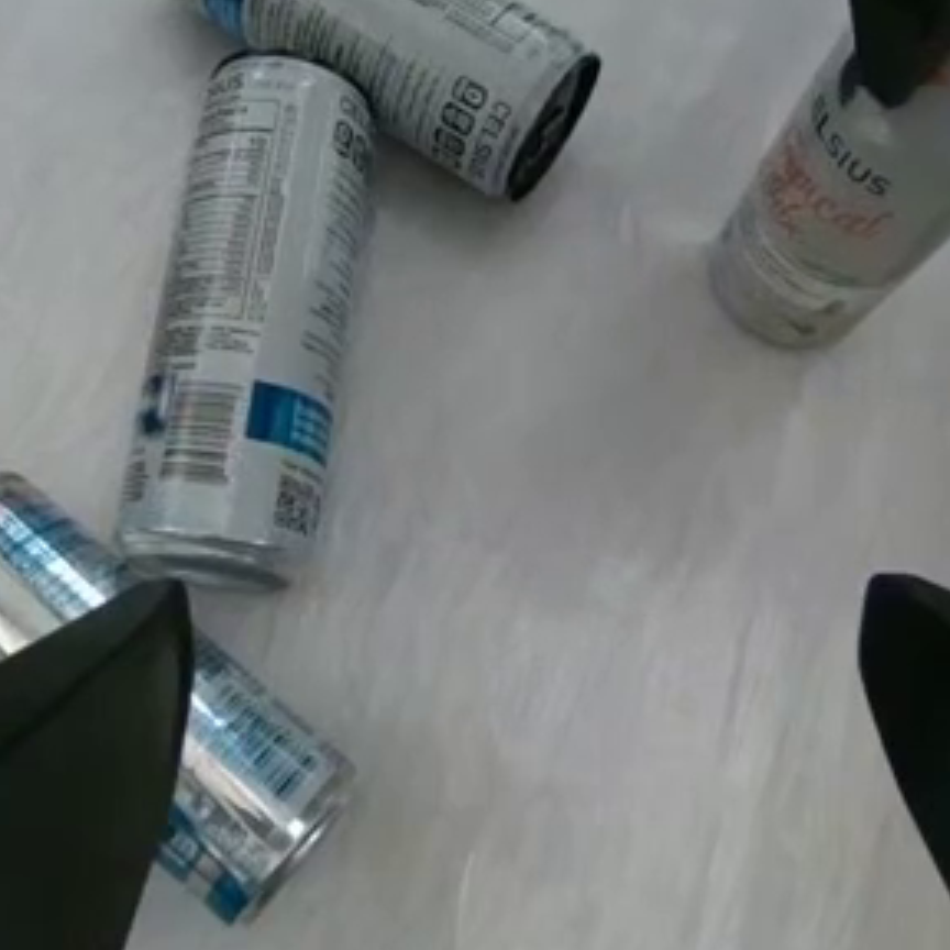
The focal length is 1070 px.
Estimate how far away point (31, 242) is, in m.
0.37
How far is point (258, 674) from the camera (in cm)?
33.2
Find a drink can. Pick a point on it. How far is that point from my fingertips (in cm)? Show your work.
Where the fingertips would meet: pixel (521, 650), depth ≈ 10.9 cm
Drink can: pixel (245, 364), depth ≈ 30.2 cm
Forward = object depth − fingertip depth = 30.2 − 10.9 = 19.3 cm
Right of the fingertips ≈ -5.9 cm
Down from the fingertips ≈ -4.8 cm
Distance = √(forward² + right² + down²) = √(19.3² + (-5.9)² + (-4.8)²) = 20.7 cm
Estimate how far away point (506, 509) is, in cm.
34.8
